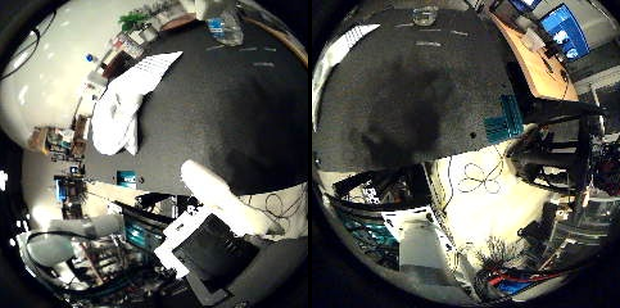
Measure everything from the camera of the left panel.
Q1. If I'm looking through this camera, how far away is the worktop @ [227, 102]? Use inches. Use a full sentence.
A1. Seen from the camera, the worktop @ [227, 102] lies at a depth of 4.5 in.

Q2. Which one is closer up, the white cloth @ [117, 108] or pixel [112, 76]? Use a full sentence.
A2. Between the white cloth @ [117, 108] and pixel [112, 76], the one closer to the camera is the white cloth @ [117, 108].

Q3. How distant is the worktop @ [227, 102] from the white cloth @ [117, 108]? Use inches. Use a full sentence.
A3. The worktop @ [227, 102] lies at a distance from the white cloth @ [117, 108] of about 10.5 in.

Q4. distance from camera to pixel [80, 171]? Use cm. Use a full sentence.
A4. The camera is separated from pixel [80, 171] by 281.7 cm.

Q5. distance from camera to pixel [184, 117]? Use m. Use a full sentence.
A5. Pixel [184, 117] appears at a camera distance of 0.164 m.

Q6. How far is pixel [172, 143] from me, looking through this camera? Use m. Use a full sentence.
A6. Pixel [172, 143] lies at roughly 0.173 m from the camera.

